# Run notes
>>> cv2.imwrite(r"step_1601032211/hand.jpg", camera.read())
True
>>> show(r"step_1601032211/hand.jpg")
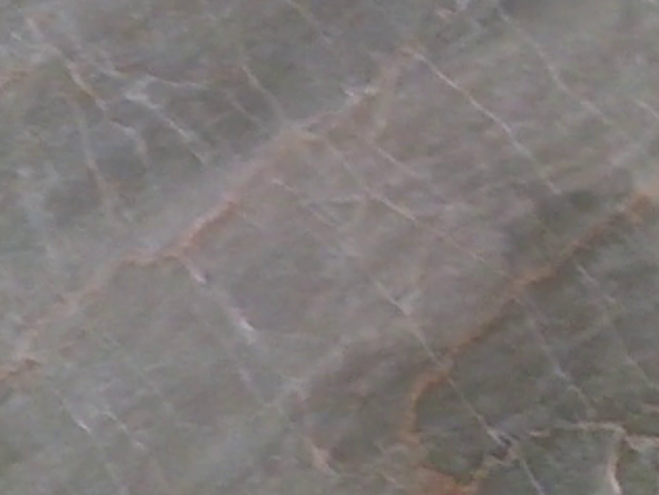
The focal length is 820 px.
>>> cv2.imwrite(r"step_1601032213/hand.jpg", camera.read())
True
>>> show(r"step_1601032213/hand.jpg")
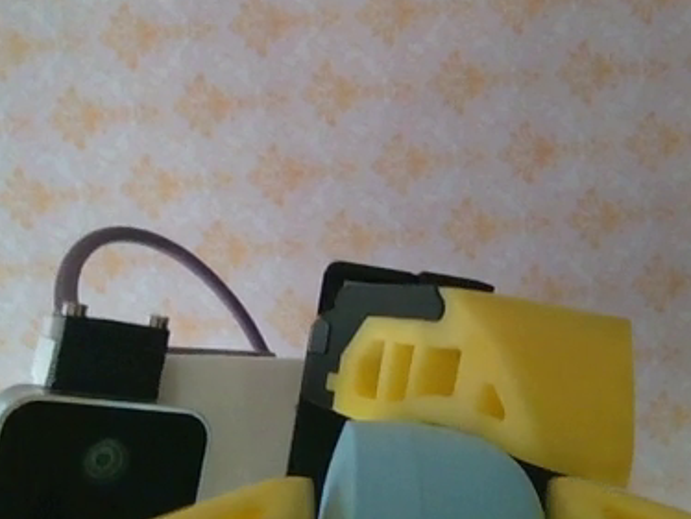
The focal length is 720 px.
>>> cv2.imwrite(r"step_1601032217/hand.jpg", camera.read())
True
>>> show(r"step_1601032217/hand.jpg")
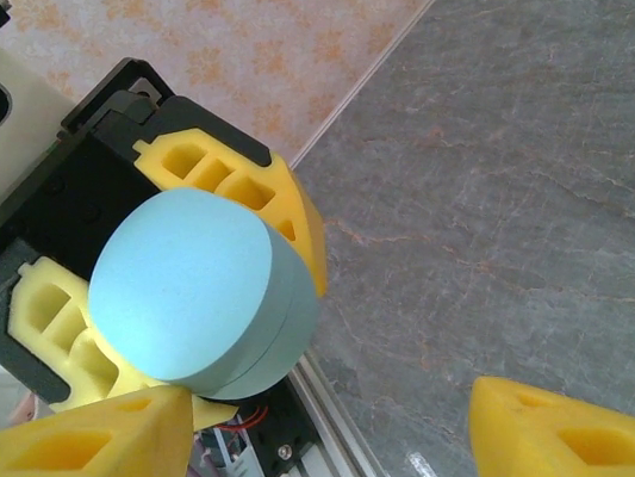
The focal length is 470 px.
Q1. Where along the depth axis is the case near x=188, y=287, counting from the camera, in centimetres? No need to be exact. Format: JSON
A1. {"estimate_cm": 9}

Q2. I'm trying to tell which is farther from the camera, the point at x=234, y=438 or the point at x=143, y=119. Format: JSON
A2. {"estimate": "point at x=234, y=438"}

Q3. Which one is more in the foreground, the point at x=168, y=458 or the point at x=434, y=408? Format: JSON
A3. {"estimate": "point at x=168, y=458"}

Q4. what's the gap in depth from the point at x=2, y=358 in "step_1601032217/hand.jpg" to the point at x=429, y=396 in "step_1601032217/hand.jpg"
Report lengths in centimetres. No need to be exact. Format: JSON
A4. {"estimate_cm": 28}

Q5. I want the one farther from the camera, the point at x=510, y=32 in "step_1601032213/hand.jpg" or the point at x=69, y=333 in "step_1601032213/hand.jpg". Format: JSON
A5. {"estimate": "point at x=510, y=32 in \"step_1601032213/hand.jpg\""}

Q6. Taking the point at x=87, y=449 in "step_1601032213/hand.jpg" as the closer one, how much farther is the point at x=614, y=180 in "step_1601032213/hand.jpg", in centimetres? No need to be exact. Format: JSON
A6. {"estimate_cm": 53}

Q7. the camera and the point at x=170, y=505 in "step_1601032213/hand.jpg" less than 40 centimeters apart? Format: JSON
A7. {"estimate": true}

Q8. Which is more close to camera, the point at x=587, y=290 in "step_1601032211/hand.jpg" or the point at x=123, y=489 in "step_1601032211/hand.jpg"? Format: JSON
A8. {"estimate": "point at x=587, y=290 in \"step_1601032211/hand.jpg\""}

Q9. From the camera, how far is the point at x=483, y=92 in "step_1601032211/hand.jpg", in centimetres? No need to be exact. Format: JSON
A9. {"estimate_cm": 15}

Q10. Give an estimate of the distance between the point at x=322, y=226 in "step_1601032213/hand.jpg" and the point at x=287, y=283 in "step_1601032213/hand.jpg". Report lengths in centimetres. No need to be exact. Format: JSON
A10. {"estimate_cm": 7}

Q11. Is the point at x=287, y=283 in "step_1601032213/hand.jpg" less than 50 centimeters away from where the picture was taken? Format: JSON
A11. {"estimate": false}

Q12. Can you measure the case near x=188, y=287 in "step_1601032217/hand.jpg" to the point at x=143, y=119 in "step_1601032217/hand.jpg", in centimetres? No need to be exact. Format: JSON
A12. {"estimate_cm": 7}

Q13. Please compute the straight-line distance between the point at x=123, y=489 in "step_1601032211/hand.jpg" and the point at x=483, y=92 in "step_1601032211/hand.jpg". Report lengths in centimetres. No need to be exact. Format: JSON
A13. {"estimate_cm": 11}

